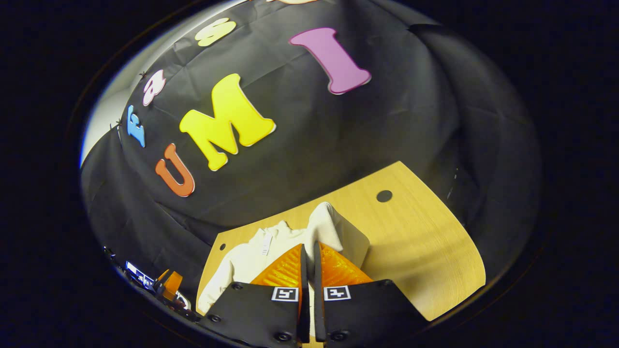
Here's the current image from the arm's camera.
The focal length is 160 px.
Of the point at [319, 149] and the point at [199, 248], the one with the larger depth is the point at [199, 248].
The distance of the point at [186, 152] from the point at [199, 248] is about 84 centimeters.
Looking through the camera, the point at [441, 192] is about 63 centimeters away.
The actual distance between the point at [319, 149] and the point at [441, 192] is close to 72 centimeters.
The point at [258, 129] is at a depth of 50 centimeters.
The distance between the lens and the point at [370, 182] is 57 centimeters.
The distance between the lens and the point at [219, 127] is 49 centimeters.
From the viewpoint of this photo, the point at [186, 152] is 54 centimeters away.
